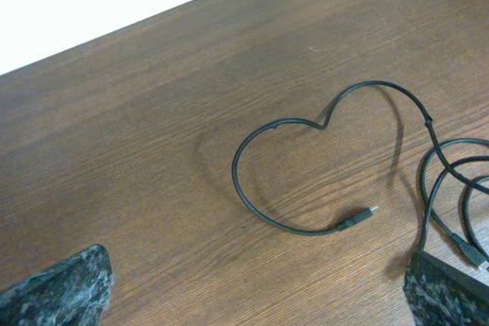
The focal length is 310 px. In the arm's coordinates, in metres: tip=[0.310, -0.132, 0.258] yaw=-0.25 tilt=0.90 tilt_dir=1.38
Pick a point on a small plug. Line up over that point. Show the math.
Small plug: pixel (476, 258)
Going straight down, the gripper lands at: (279, 290)
Gap right in the image: about 0.217 m
Gap up in the image: about 0.033 m
Image right, in the arm's axes = (cos(yaw), sin(yaw)) = (cos(-0.25), sin(-0.25)) = (0.969, -0.247)
Image up, in the arm's axes = (-sin(yaw), cos(yaw)) = (0.247, 0.969)
Move = gap right * image right + gap up * image up = 0.217 * (0.969, -0.247) + 0.033 * (0.247, 0.969) = (0.218, -0.022) m
Target = tip + move = (0.310, -0.132) + (0.218, -0.022) = (0.528, -0.154) m
Length of the move = sqrt(0.218^2 + (-0.022)^2) = 0.219 m
Lined up already (within 0.02 m)? 0.219 >= 0.02, so no
